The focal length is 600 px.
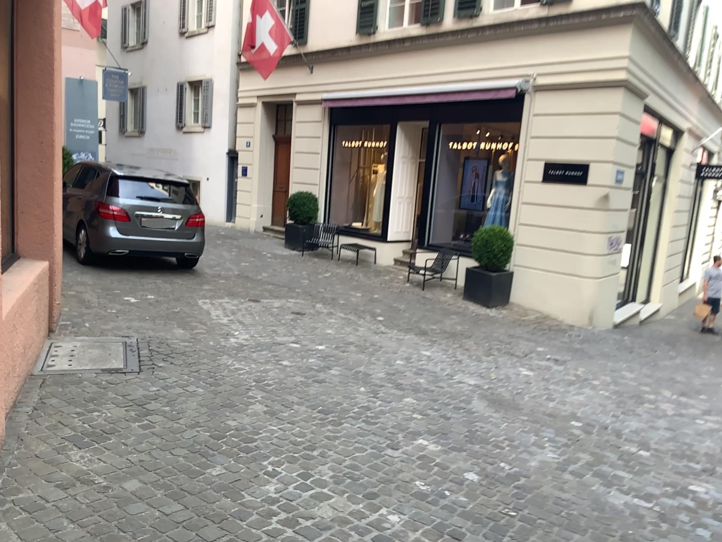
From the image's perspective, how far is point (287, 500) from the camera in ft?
9.12

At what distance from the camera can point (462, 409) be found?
4562 mm

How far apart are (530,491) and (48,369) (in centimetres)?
320

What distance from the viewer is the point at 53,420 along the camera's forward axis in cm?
329

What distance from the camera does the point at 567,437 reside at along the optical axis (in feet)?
14.1

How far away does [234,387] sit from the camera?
430 centimetres

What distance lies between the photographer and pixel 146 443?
3.20 metres

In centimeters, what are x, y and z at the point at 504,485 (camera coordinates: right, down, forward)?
(82, 117, 328)

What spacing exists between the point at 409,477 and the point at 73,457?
1687 mm

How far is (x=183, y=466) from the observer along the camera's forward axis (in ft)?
9.80

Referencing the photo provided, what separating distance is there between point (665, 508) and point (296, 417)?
2.19m

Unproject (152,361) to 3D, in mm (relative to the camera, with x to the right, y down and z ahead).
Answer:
(-1559, 692, 4621)

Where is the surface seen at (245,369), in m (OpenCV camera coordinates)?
(-0.86, 0.77, 4.73)

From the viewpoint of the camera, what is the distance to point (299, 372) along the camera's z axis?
4.84 metres

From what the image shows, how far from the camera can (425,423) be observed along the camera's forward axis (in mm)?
4094
